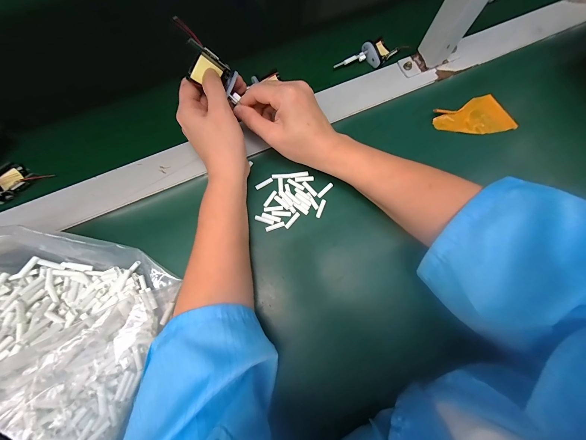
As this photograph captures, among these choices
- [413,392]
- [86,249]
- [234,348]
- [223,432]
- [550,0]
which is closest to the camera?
[223,432]

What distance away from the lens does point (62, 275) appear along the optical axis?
26.2 centimetres

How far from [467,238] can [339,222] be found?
0.126 metres

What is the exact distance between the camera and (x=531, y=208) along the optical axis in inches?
8.10

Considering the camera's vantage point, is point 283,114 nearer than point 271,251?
Yes

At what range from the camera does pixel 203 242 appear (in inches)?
9.27

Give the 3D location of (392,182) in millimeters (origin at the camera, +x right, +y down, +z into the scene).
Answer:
(102, -38, 259)

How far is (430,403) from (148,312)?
0.267 meters

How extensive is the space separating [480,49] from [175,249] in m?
0.502

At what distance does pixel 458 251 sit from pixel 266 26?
0.852m

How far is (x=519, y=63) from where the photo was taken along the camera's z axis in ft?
1.142

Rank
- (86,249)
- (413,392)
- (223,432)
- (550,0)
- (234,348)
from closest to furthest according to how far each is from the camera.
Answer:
(223,432)
(234,348)
(413,392)
(86,249)
(550,0)

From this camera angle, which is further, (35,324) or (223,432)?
(35,324)

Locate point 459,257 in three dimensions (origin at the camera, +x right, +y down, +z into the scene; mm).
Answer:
(150, 34, 227)

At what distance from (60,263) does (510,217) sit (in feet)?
1.407

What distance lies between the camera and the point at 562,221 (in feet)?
0.622

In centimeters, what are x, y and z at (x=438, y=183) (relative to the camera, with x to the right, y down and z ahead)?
(14.5, -3.7, 25.1)

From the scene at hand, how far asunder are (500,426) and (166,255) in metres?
0.340

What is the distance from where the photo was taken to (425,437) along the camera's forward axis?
18.1 centimetres

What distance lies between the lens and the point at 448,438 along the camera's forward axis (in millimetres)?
174

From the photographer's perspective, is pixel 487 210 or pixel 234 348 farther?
pixel 487 210

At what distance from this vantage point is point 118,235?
0.900 feet

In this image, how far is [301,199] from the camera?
29.9 centimetres
